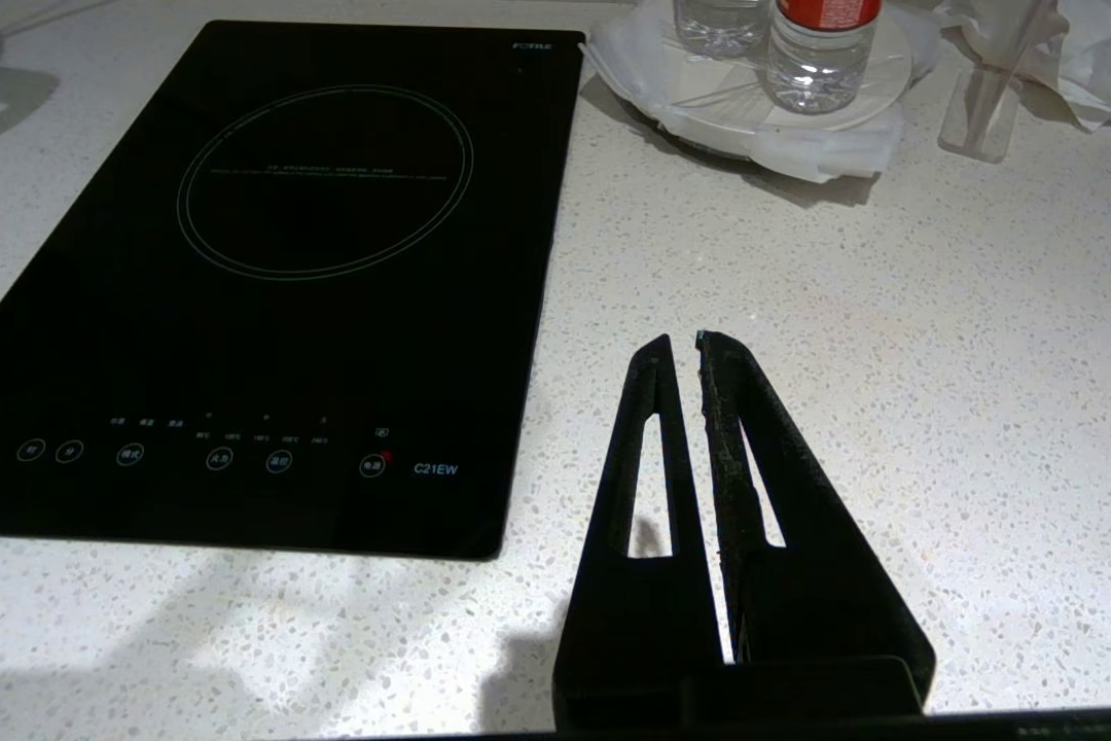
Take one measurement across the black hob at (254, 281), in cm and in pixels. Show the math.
Real span ≈ 30.9 cm
Opposite edges: (26, 270), (541, 296)
Apparent span = √((541 − 26)² + (296 − 270)²) = 516 px
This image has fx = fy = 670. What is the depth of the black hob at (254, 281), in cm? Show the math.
Depth = focal length × real span ÷ apparent span = 670 × 30.9 ÷ 516 = 40.1 cm
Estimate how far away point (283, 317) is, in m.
0.38
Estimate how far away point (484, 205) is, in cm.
42.4
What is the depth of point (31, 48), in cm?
51.8
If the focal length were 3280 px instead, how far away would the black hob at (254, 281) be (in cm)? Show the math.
Depth = focal length × real span ÷ apparent span = 3280 × 30.9 ÷ 516 = 196.4 cm
